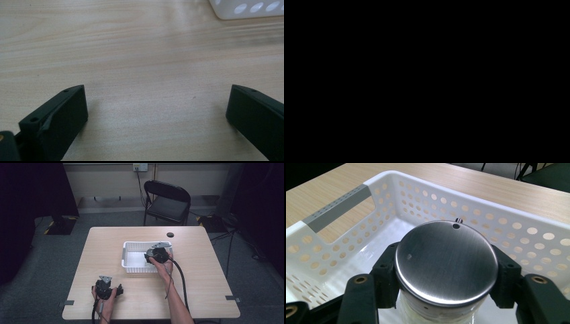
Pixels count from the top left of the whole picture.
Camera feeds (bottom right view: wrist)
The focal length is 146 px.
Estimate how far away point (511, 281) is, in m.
0.07
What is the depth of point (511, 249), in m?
0.17
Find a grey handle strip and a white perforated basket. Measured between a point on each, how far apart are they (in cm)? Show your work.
Grey handle strip: pixel (336, 210), depth ≈ 16.1 cm
White perforated basket: pixel (520, 230), depth ≈ 14.8 cm
Offset in the image plane ≈ 19.7 cm
Depth offset = 16.1 - 14.8 = 1.3 cm
Distance = √(offset in the image plane² + depth offset²) = √(19.7² + 1.3²) = 19.7 cm
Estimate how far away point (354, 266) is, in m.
0.19
